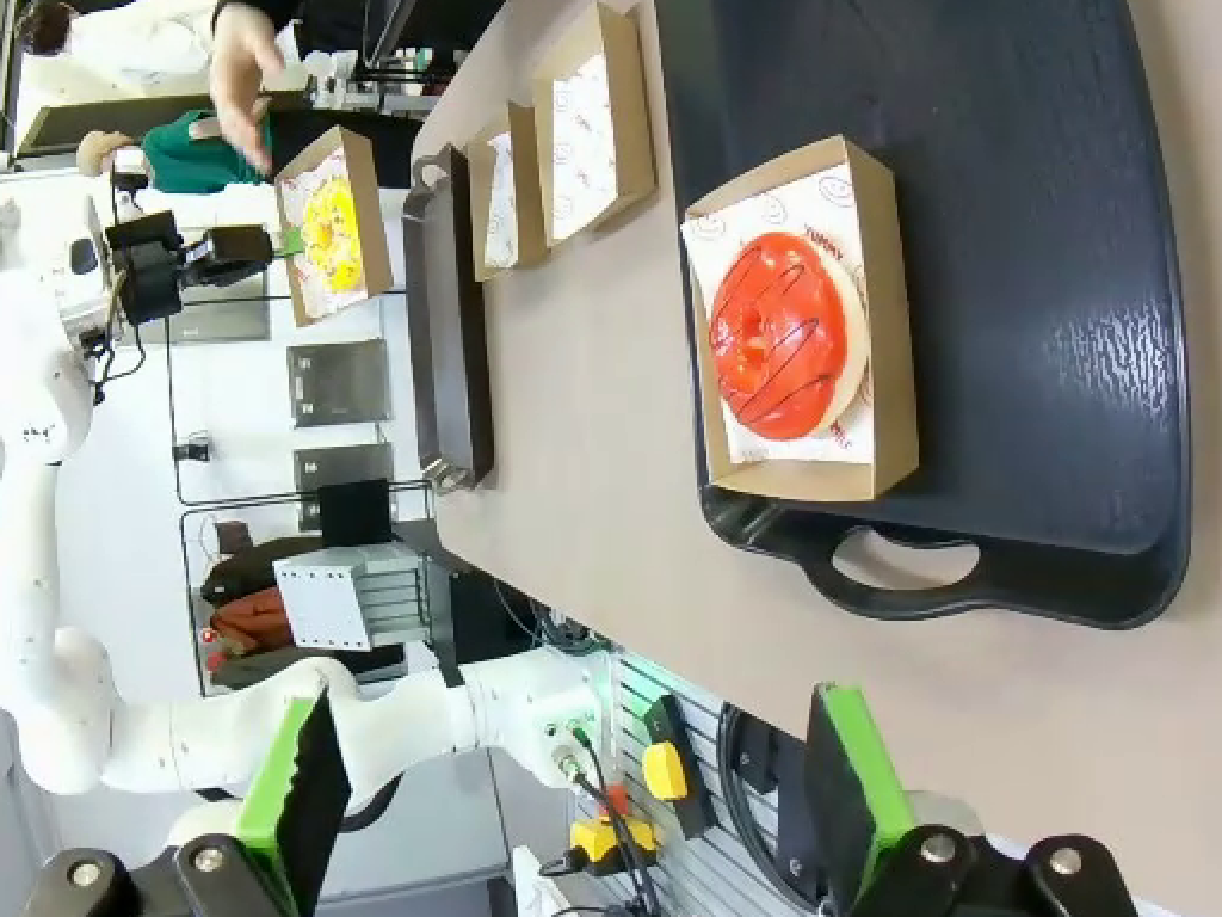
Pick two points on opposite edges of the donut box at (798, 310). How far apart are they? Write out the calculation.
True span ≈ 15.0 cm
Opposite edges: (783, 157), (818, 499)
Span in pixels = √((818 − 783)² + (499 − 157)²) = 344 px
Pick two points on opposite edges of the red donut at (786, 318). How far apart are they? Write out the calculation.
True span ≈ 9.2 cm
Opposite edges: (787, 232), (787, 438)
Span in pixels = 438 − 232 = 206 px
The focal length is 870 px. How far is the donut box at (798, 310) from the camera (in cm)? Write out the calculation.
Depth = focal length × true span ÷ span in pixels = 870 × 15.0 ÷ 344 = 37.9 cm
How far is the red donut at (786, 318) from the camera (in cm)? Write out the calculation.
Depth = focal length × true span ÷ span in pixels = 870 × 9.2 ÷ 206 = 38.9 cm
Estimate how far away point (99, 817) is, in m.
3.86
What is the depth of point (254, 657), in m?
4.02
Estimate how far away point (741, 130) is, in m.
0.43
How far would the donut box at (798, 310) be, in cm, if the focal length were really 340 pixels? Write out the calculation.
Depth = focal length × true span ÷ span in pixels = 340 × 15.0 ÷ 344 = 14.8 cm
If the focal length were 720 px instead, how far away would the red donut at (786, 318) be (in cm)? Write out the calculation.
Depth = focal length × true span ÷ span in pixels = 720 × 9.2 ÷ 206 = 32.2 cm
